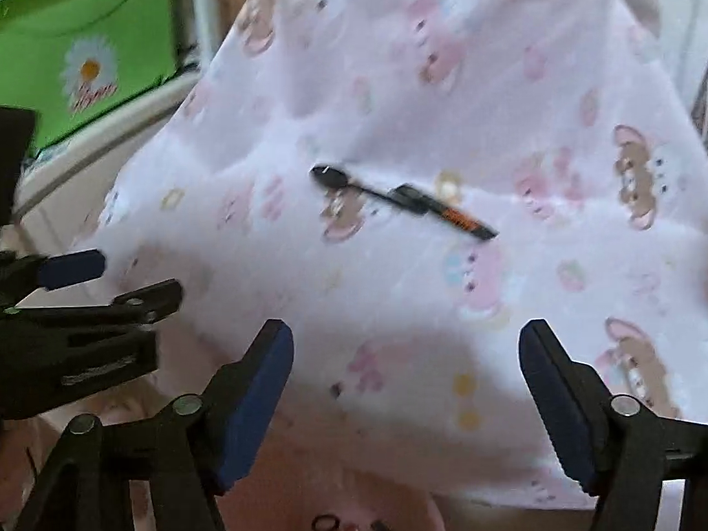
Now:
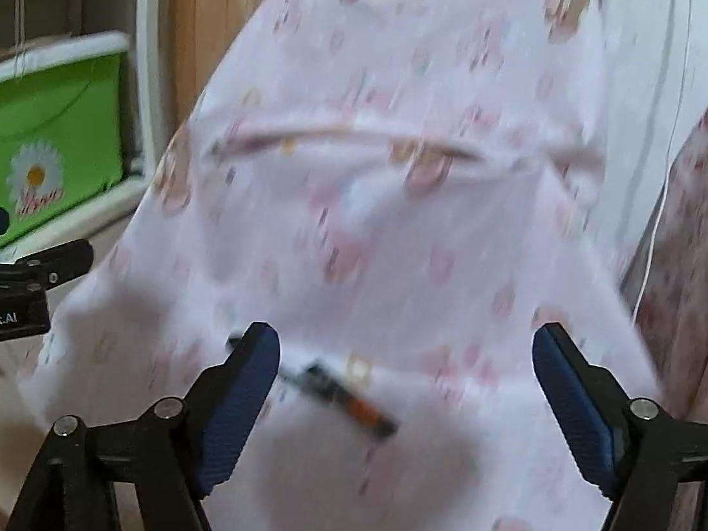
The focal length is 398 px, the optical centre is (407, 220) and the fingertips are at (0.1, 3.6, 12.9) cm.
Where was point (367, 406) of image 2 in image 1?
[463, 215]
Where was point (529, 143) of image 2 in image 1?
out of view
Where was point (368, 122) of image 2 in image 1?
out of view
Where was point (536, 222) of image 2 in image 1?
[613, 37]
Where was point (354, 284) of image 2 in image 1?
[450, 89]
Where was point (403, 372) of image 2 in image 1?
[494, 187]
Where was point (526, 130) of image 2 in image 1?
out of view
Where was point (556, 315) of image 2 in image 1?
[634, 133]
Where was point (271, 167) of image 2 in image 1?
out of view
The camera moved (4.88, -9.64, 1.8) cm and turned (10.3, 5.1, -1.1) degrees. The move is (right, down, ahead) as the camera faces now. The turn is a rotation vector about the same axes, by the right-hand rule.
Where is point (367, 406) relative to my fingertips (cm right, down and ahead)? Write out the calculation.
Same point in image 1: (463, 215)
Lens distortion: too large to triangulate
Depth by eye ≈ 29.6 cm
Right of the camera ≈ -3.3 cm
Down from the camera ≈ 15.1 cm
From the fingertips = (right, down, depth) − fingertips = (-3.3, 15.1, 29.6) − (0.1, 3.6, 12.9) = (-3.4, 11.5, 16.7) cm
Between the fingers? no
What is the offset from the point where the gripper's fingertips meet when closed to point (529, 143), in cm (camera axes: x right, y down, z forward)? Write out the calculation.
Same point in image 1: out of view, so can't triangulate
Depth by eye ≈ 33.1 cm
Right of the camera ≈ 10.6 cm
Down from the camera ≈ -6.8 cm
From the fingertips = (right, down, depth) − fingertips = (10.6, -6.8, 33.1) − (0.1, 3.6, 12.9) = (10.5, -10.4, 20.2) cm
Between the fingers? no
